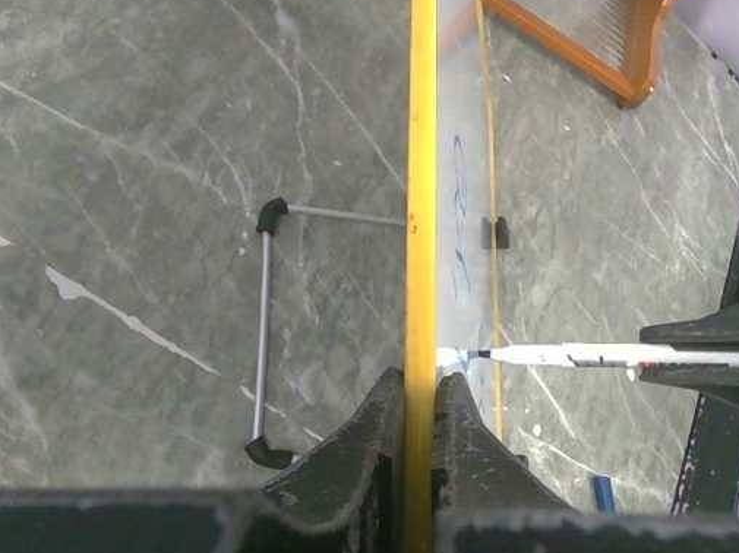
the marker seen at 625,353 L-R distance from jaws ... Right by 76 millimetres.
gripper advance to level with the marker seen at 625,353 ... 69 millimetres.
